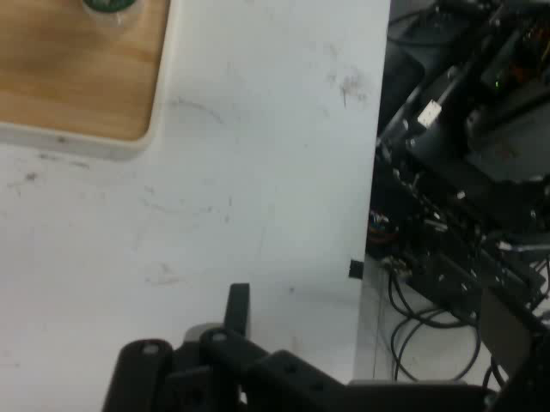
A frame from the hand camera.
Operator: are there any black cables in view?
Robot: yes, on the right side
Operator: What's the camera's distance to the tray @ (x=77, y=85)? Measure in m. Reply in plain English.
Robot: 0.480 m.
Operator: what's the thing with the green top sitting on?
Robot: it's sitting on the wood-coloured tray.
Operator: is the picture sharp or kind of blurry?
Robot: a bit blurry and grainy
